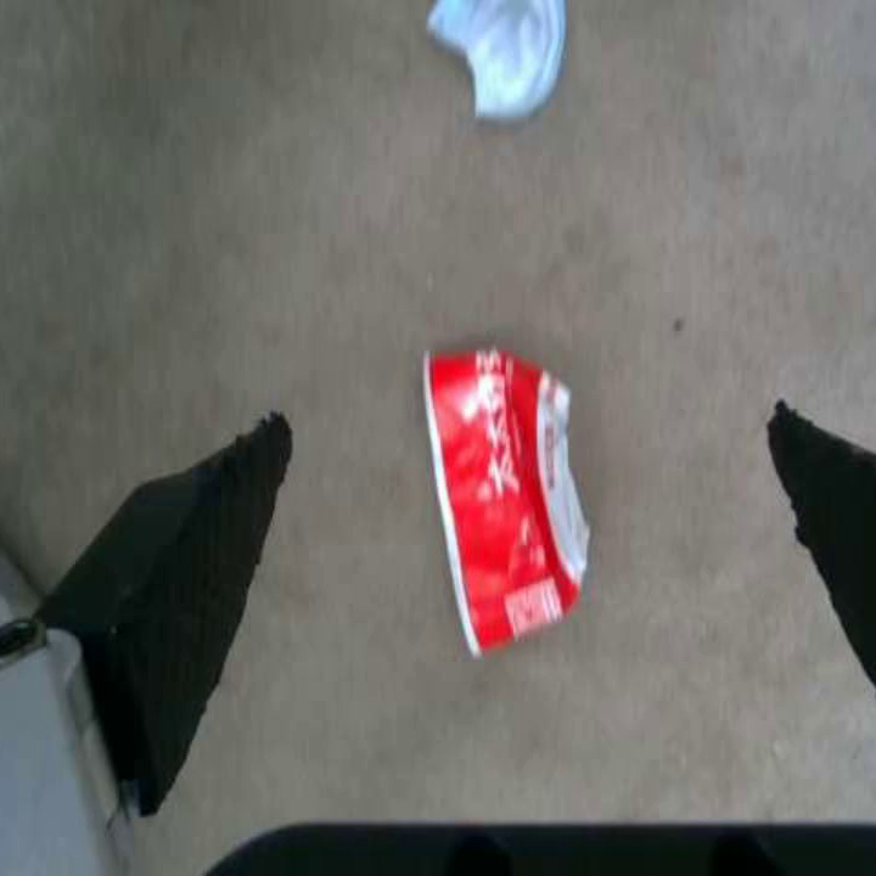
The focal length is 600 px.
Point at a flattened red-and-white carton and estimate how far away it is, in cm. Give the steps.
Location: (505, 498)
Endpoints: (439, 506), (576, 487)
Span in the image = √((576 - 439)² + (506 - 487)²) = 138 px
Actual span ≈ 10.0 cm
Distance = focal length × actual span / span in the image = 600 × 10.0 / 138 = 43.5 cm
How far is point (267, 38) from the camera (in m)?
0.422
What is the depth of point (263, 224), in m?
0.424
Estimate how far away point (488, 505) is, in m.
0.430
